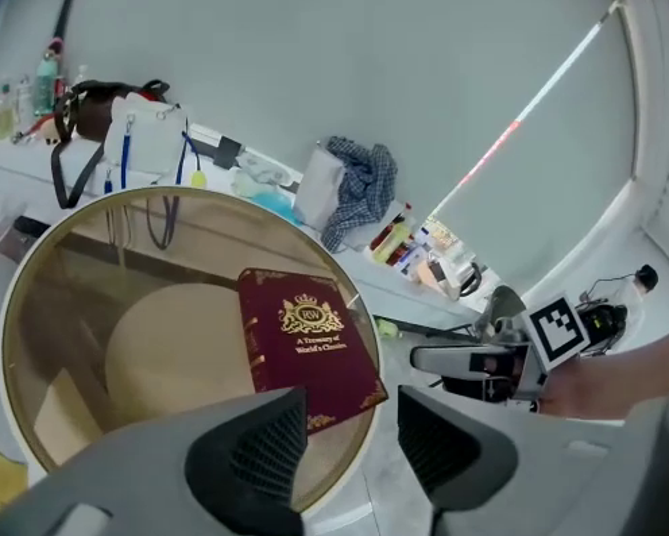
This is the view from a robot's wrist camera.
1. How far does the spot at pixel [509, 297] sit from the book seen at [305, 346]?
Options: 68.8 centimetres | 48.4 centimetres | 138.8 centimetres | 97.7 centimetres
138.8 centimetres
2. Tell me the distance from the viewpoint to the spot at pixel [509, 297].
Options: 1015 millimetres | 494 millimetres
1015 millimetres
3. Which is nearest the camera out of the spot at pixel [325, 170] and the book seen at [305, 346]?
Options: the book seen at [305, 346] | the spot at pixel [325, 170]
the book seen at [305, 346]
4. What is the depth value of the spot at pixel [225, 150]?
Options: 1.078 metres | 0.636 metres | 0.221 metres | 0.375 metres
0.636 metres
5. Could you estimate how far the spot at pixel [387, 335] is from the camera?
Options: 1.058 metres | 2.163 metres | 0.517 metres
1.058 metres
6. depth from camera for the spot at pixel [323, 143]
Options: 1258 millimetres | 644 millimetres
644 millimetres
